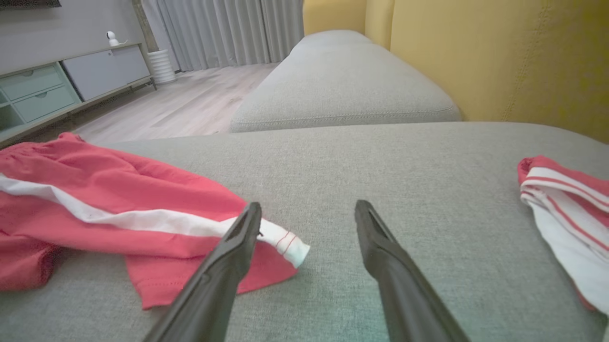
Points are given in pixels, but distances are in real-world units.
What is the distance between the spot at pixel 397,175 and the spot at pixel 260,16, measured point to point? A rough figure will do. 3.6 metres
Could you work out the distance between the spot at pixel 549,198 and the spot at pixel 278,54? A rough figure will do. 3.7 metres
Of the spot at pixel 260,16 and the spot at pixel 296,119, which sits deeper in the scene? The spot at pixel 260,16
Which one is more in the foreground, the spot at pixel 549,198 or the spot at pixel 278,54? The spot at pixel 549,198
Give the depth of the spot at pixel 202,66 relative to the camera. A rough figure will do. 3.4 metres
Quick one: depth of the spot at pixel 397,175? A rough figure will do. 0.2 metres
